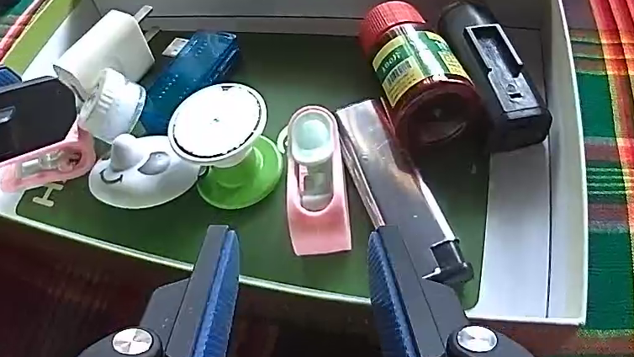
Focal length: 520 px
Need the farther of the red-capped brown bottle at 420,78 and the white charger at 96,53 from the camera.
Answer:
The white charger.
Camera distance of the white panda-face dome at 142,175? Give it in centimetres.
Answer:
Approx. 17 cm.
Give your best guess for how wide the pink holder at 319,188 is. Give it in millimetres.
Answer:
Approx. 18 mm.
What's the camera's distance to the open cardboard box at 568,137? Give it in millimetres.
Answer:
Approx. 149 mm.
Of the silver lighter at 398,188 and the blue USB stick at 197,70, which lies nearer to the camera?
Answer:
The silver lighter.
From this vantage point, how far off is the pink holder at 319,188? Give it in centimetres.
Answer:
Approx. 16 cm.
